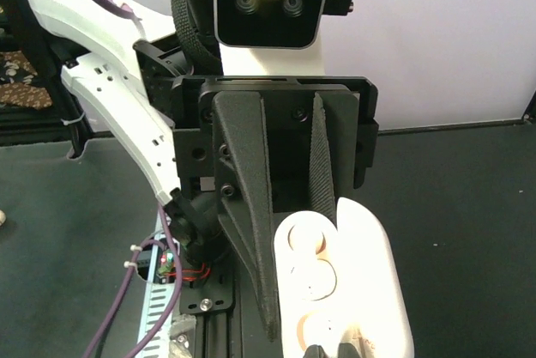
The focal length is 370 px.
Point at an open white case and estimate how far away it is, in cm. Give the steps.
Position in the image: (365, 295)
Edge pixels: (278, 287), (398, 278)
Size in the image = sqrt((398 - 278)^2 + (287 - 278)^2) = 120 px
Actual size ≈ 3.7 cm
Depth = focal length * actual size / size in the image = 370 * 3.7 / 120 = 11.4 cm
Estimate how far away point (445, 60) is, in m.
0.778
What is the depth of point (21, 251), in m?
0.539
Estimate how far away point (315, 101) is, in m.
0.162
